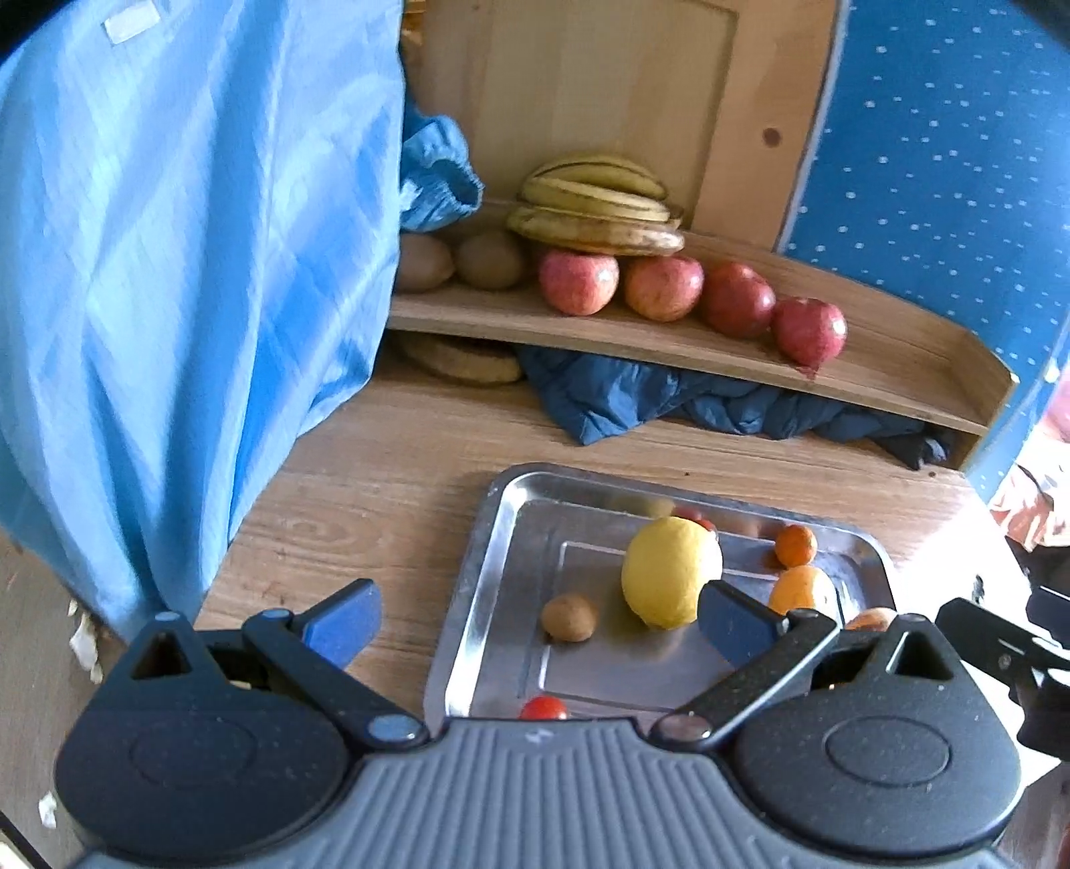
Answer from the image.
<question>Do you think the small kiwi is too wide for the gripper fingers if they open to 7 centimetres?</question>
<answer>no</answer>
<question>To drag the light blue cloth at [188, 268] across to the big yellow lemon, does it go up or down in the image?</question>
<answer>down</answer>
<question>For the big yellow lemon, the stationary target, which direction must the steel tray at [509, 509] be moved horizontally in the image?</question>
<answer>right</answer>
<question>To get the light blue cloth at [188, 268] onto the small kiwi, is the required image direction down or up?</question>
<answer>down</answer>
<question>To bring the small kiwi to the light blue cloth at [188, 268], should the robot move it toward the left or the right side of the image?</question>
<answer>left</answer>
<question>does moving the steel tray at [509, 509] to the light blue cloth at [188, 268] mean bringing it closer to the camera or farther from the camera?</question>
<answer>closer</answer>
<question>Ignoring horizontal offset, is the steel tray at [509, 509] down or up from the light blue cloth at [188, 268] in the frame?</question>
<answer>down</answer>
